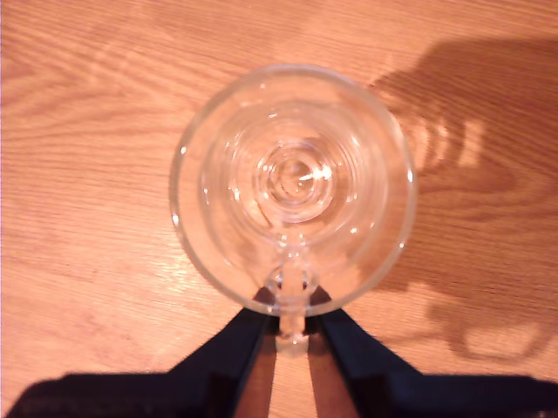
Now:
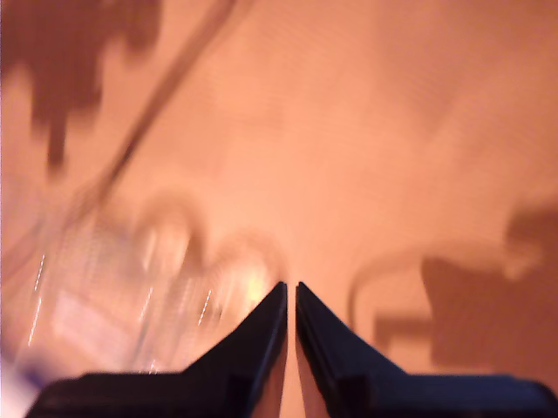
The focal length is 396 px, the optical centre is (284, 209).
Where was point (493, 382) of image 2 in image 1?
on the gripper
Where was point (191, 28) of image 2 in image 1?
out of view
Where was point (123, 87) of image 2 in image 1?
out of view
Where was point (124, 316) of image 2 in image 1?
out of view
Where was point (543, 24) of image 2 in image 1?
out of view
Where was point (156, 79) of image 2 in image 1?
out of view
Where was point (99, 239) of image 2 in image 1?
out of view
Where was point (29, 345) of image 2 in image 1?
out of view
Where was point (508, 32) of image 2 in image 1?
out of view
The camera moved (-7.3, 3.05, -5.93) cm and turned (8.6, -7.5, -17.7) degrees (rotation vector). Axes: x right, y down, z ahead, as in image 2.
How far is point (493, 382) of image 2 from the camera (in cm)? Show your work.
Same point in image 1: it moves with the camera, so can't triangulate
Depth ≈ 5.6 cm
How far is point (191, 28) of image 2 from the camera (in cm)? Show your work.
Same point in image 1: out of view, so can't triangulate
Depth ≈ 33.7 cm
